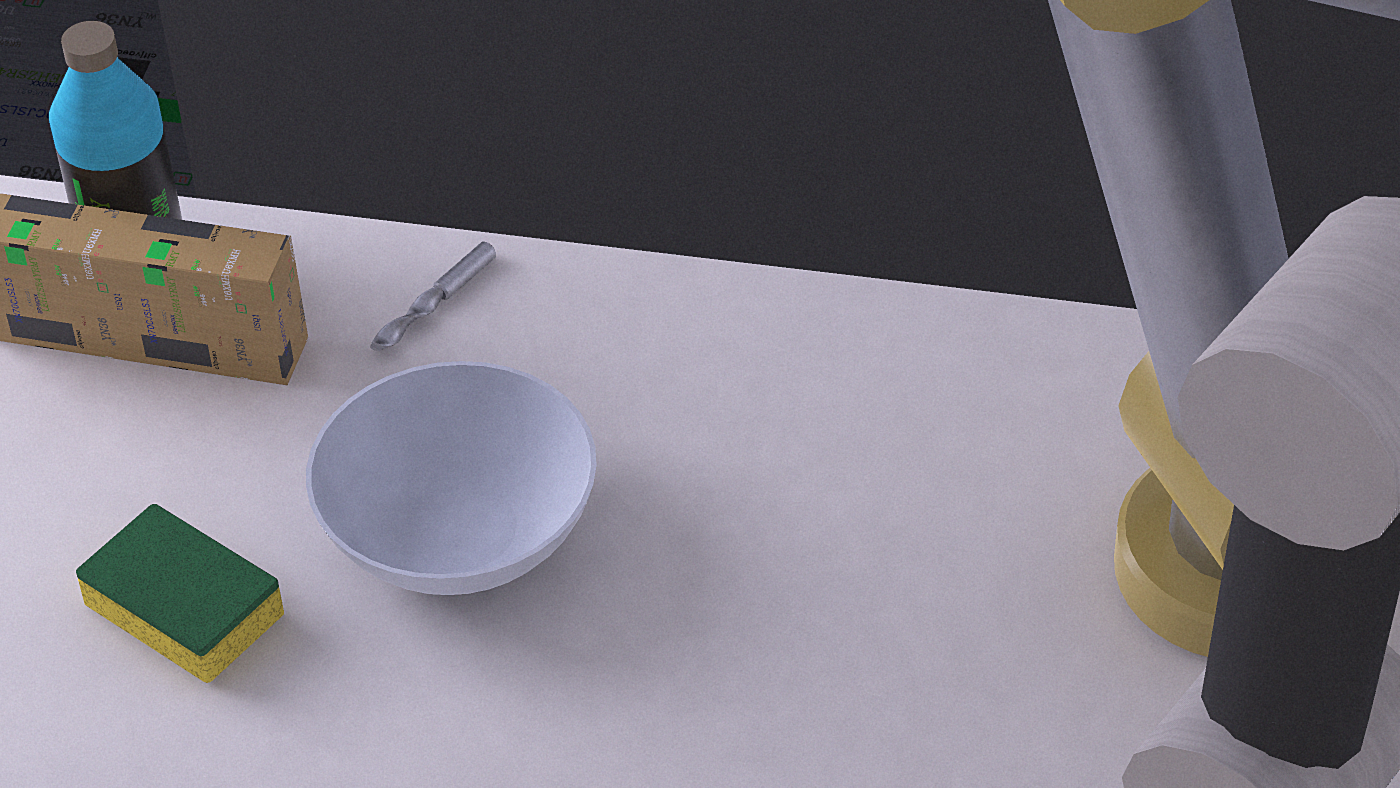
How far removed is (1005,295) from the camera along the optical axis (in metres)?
1.898

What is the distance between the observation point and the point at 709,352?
73.74 inches

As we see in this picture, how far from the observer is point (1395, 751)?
4.870 ft

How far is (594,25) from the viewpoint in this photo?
7.498 feet

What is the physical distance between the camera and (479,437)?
71.20 inches

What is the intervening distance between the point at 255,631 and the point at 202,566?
4.6cm

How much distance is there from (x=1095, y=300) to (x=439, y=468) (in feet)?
2.426

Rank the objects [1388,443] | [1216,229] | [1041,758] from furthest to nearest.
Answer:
[1041,758] > [1216,229] > [1388,443]

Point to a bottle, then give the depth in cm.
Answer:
[110, 130], 182.1 cm

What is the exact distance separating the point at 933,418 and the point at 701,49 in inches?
21.14

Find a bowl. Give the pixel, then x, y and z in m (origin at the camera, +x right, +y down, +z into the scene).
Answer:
(451, 476), at (-0.141, 0.047, 1.805)

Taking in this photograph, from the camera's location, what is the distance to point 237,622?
1.708 m

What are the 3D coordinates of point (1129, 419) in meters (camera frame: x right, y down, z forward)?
(0.228, 0.014, 1.687)

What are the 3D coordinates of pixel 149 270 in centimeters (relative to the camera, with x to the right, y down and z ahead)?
(-31.4, -7.0, 181.7)

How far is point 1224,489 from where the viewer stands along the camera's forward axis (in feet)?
4.317

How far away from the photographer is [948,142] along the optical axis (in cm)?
230.1

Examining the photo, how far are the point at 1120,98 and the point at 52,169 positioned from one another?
2110 mm

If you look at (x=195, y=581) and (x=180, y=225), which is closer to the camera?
(x=195, y=581)

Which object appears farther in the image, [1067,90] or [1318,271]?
[1067,90]
